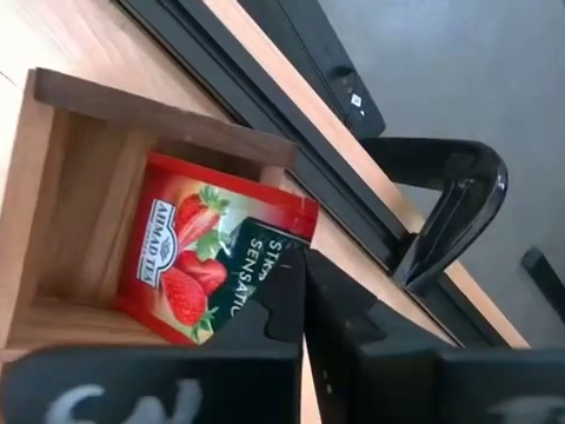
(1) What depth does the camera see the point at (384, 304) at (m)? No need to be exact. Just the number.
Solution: 0.08
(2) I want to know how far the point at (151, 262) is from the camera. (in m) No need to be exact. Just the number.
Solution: 0.14
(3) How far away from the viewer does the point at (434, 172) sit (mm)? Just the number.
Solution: 207
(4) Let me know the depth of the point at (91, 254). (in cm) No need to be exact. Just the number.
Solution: 15
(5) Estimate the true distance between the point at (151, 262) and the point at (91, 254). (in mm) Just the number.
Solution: 28
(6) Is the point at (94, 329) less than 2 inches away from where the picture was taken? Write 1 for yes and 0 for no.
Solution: 0
